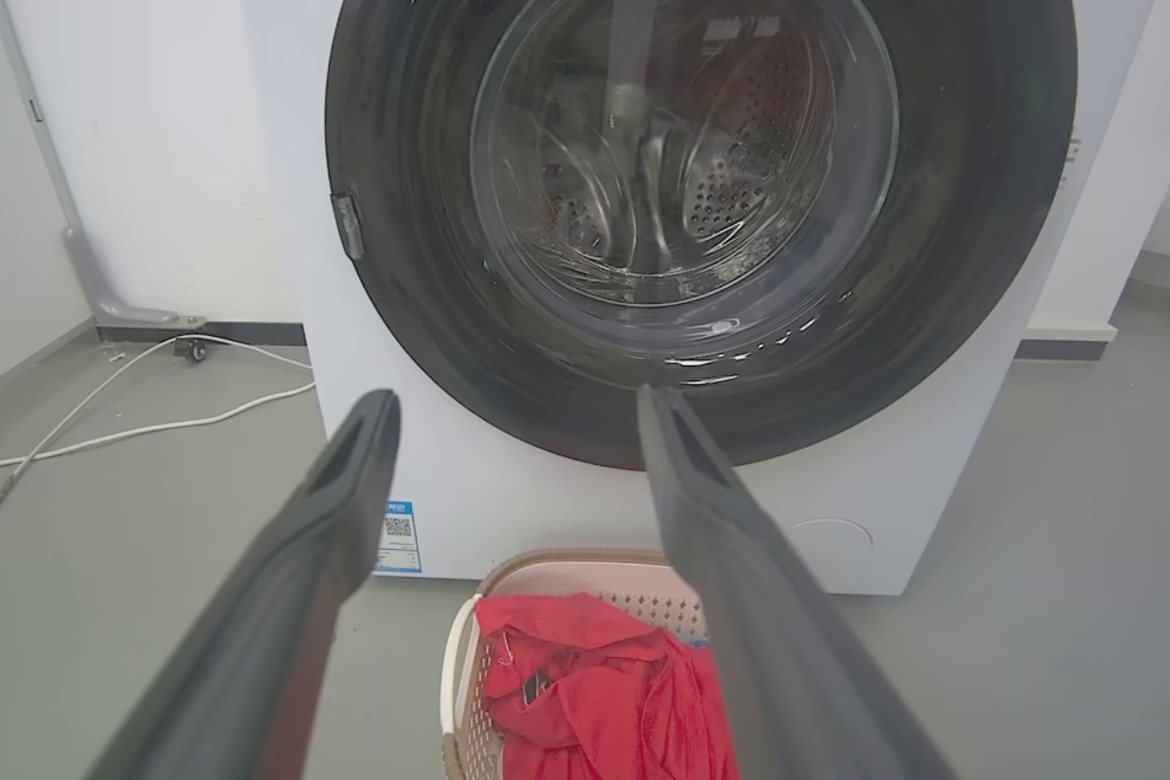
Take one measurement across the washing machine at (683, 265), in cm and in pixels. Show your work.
True size: about 59.8 cm
Edge pixels: (295, 265), (1048, 265)
Size in pixels = 1048 - 295 = 753 px
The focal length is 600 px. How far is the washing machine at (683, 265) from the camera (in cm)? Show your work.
Distance from the camera = focal length * true size / size in pixels = 600 * 59.8 / 753 = 47.6 cm
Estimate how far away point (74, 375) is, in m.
1.131
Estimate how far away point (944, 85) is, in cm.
37.5
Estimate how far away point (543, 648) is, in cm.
49.7
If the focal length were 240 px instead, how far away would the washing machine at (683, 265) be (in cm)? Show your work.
Distance from the camera = focal length * true size / size in pixels = 240 * 59.8 / 753 = 19.1 cm
